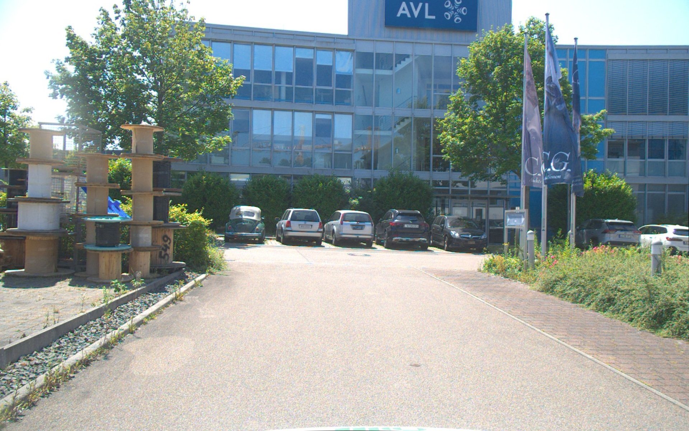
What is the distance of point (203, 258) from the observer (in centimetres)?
1355

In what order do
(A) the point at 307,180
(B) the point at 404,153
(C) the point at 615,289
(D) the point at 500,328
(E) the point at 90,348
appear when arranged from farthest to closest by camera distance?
(B) the point at 404,153 → (A) the point at 307,180 → (C) the point at 615,289 → (D) the point at 500,328 → (E) the point at 90,348

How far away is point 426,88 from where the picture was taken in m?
40.1

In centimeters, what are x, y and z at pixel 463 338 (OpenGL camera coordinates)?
(141, -149, -720)

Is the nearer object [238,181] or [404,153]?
[238,181]

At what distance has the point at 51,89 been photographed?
23555mm

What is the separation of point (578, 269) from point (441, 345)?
17.5ft

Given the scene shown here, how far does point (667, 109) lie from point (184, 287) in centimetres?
3418

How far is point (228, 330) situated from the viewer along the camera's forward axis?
291 inches

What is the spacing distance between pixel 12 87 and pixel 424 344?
30172 mm

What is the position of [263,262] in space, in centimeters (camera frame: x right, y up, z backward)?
(-240, -134, -1613)

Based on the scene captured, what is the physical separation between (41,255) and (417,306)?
7.06 m

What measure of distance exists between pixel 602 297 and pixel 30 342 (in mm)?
8358

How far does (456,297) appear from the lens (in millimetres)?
10590

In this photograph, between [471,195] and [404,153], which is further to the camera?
[404,153]

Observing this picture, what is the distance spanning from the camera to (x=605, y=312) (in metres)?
9.30

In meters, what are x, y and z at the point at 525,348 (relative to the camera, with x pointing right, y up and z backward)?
(2.02, -1.50, -6.70)

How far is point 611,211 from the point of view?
31.3 meters

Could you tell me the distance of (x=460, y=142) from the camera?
1172 inches

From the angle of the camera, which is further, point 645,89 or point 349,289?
point 645,89

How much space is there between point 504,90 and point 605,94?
13.0 meters

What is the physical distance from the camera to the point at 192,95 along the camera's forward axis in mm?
26653

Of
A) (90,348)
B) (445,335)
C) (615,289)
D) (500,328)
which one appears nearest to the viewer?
(90,348)
